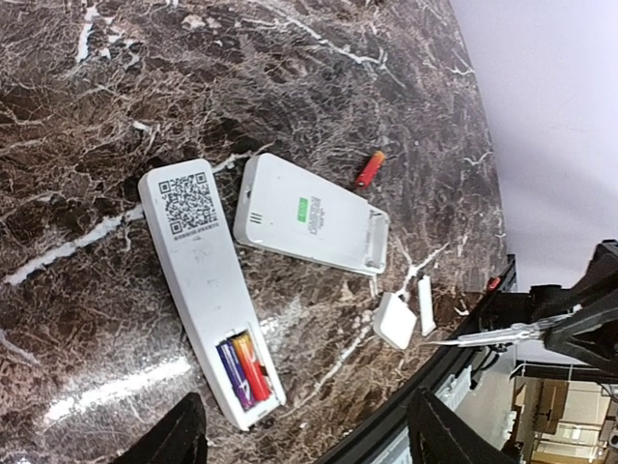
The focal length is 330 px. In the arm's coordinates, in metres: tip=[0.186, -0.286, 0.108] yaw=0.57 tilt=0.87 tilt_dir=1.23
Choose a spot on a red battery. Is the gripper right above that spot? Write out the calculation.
Red battery: at (243, 345)
Going straight down, the gripper lands at: (190, 350)
Error right in the picture ≈ 0.027 m
Error up in the picture ≈ 0.001 m
Picture right, in the arm's axes = (cos(yaw), sin(yaw)) = (cos(0.57), sin(0.57)) = (0.842, 0.540)
Picture up, in the arm's axes = (-sin(yaw), cos(yaw)) = (-0.540, 0.842)
Move = error right × picture right + error up × picture up = 0.027 × (0.842, 0.540) + 0.001 × (-0.540, 0.842) = (0.022, 0.015) m
Target = tip + move = (0.186, -0.286) + (0.022, 0.015) = (0.208, -0.271) m
Length of the move = √(0.022² + 0.015²) = 0.027 m
Lined up (within 0.02 m)? 0.027 ≥ 0.02, so no
